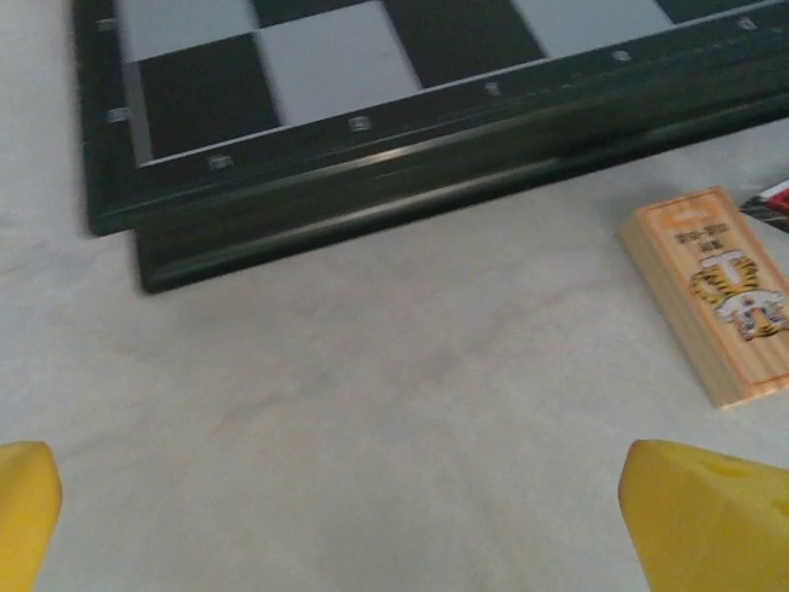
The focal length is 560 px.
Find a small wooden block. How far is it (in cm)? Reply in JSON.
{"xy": [712, 296], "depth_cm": 15.4}
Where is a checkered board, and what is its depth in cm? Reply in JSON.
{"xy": [385, 50], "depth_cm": 16.6}
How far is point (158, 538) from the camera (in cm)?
14.9
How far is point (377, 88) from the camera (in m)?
0.160
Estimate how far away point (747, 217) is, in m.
0.179
